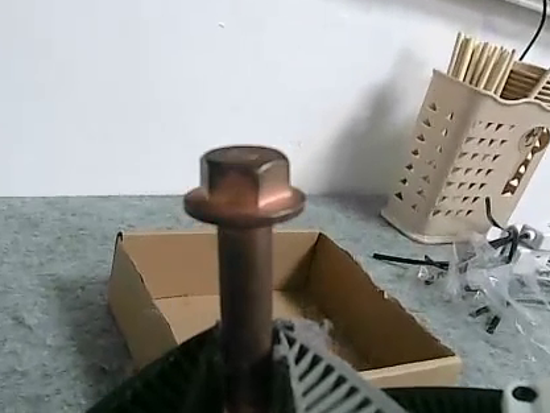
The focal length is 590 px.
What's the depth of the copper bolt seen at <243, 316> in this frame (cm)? 10.7
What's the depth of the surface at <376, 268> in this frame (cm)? 50.2
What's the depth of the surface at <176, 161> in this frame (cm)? 55.9
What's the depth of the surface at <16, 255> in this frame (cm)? 38.1
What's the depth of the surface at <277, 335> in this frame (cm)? 11.9
